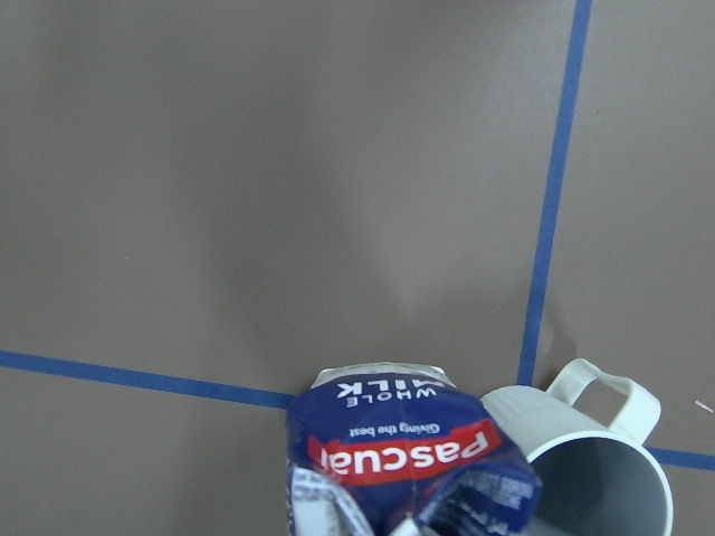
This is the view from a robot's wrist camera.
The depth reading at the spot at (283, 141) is 32.2 cm.
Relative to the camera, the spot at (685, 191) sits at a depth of 33.0 cm.
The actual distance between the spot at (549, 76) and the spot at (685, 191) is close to 11.4 cm.
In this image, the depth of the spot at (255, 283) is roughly 32.4 cm.
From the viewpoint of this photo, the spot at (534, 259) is 32.8 cm away.
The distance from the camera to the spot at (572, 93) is 32.6 cm.
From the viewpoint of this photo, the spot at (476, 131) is 32.5 cm away.
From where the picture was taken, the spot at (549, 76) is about 32.5 cm away.
